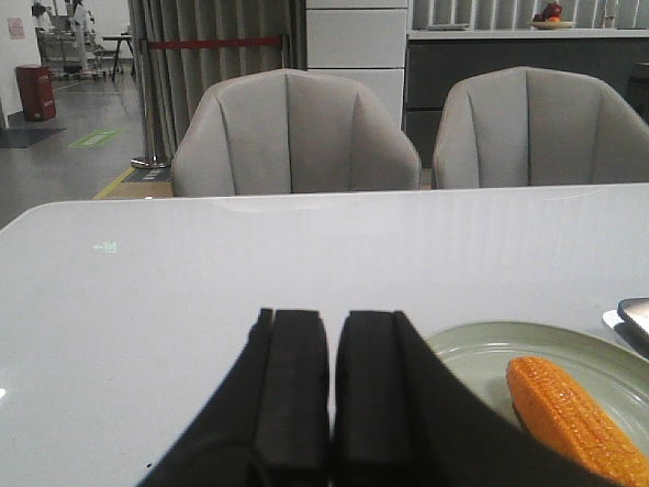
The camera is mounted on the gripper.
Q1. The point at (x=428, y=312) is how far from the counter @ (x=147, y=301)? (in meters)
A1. 0.289 m

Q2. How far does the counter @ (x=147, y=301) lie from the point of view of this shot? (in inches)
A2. 22.4 in

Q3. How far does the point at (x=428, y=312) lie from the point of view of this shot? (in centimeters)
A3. 53.1 cm

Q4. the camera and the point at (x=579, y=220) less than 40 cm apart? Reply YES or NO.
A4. NO

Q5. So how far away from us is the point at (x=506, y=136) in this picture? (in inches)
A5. 46.8 in

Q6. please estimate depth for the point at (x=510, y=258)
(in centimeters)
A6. 64.3 cm

